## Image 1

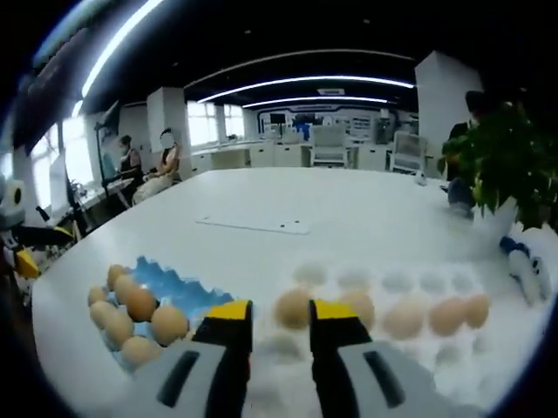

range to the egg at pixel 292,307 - 5.8in
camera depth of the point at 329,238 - 12.9in
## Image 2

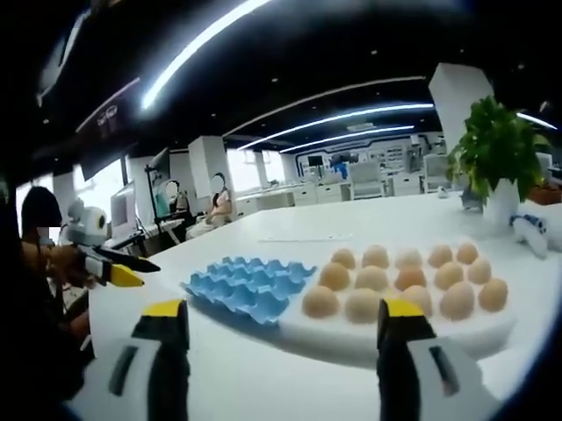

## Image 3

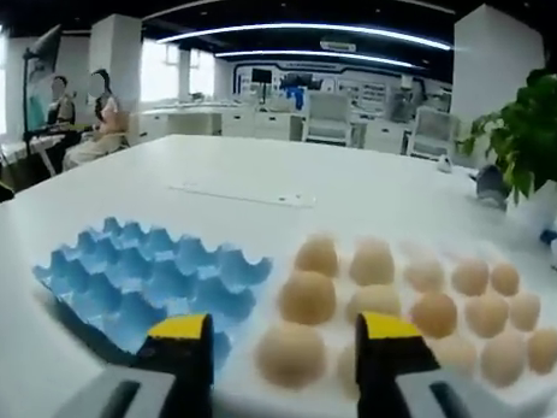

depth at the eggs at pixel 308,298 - 6.8in
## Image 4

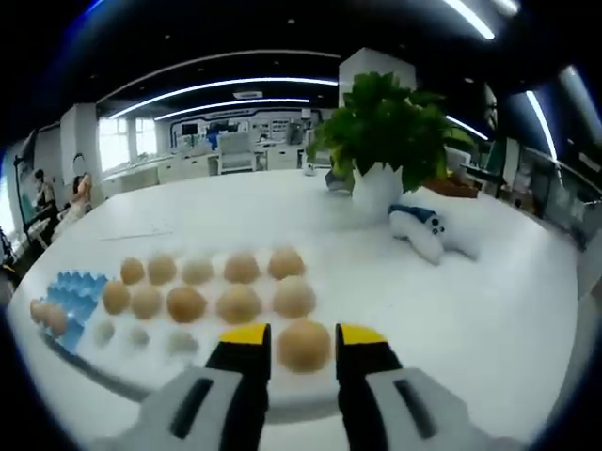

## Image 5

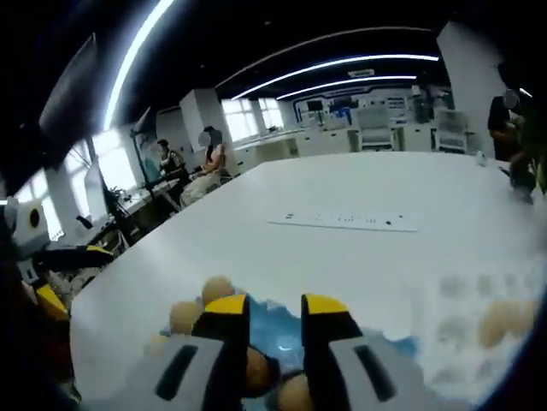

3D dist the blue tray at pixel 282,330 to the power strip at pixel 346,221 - 9.0in
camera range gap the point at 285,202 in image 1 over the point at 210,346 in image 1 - 17.4in
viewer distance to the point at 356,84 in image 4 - 12.1in
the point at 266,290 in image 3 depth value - 7.7in
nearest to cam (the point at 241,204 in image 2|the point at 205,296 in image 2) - The point at 205,296 in image 2
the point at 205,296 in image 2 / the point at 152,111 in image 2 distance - 142.5in
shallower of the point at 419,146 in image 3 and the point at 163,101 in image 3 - The point at 419,146 in image 3
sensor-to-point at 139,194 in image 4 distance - 27.3in
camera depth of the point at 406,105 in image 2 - 132.1in
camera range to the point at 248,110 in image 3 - 100.1in
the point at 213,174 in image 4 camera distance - 92.6in
